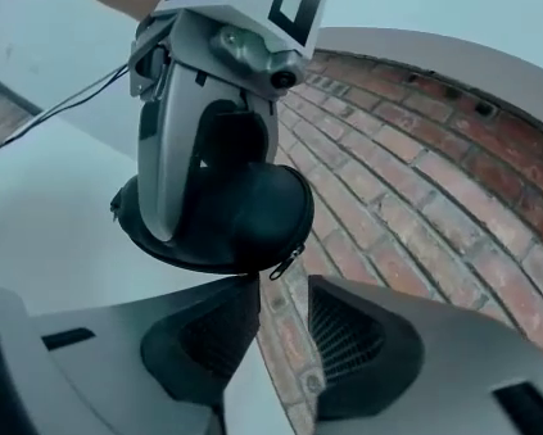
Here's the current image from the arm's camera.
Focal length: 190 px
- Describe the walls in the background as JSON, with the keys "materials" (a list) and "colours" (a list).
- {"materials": ["brick", "smooth plain surface"], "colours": ["reddish-brown", "white"]}
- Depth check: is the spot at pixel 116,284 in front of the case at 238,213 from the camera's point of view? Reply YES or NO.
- NO
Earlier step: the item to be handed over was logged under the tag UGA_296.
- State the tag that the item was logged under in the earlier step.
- UGA_296
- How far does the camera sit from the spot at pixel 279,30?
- 8.5 cm
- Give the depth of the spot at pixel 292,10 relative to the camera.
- 8.1 cm
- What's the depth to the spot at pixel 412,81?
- 33.6 cm
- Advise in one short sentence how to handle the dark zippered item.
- Grip it gently around its body, keeping the fingers clear of the zip pull.
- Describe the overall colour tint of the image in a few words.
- Cool, bluish-green tint
